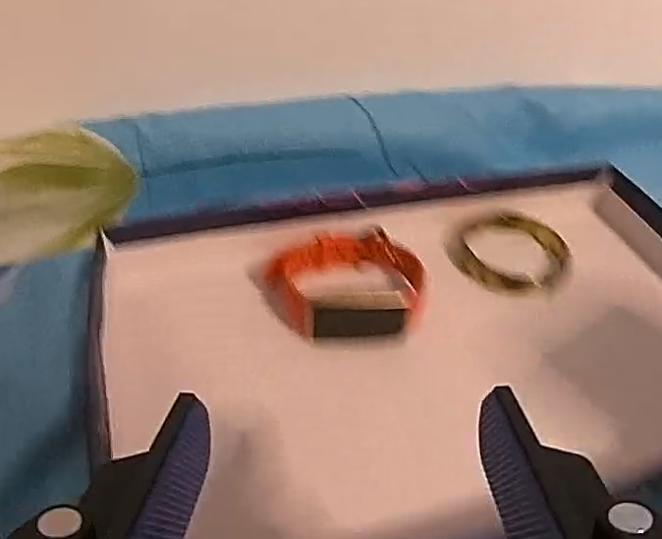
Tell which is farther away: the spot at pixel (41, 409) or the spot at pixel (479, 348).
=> the spot at pixel (479, 348)
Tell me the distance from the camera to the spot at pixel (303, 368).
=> 25.1 cm
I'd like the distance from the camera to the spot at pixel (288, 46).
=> 34.5 cm
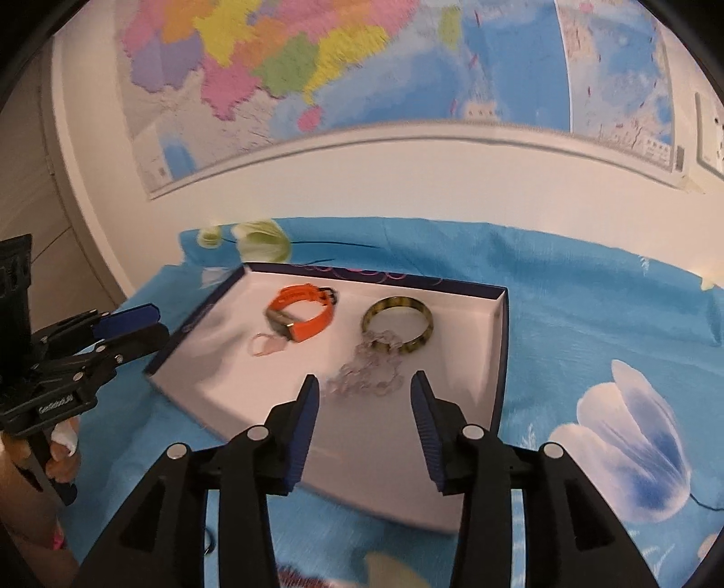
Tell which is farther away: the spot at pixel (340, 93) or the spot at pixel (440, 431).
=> the spot at pixel (340, 93)
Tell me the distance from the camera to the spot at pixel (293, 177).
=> 32.8 cm
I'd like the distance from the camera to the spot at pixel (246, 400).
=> 20.8 cm
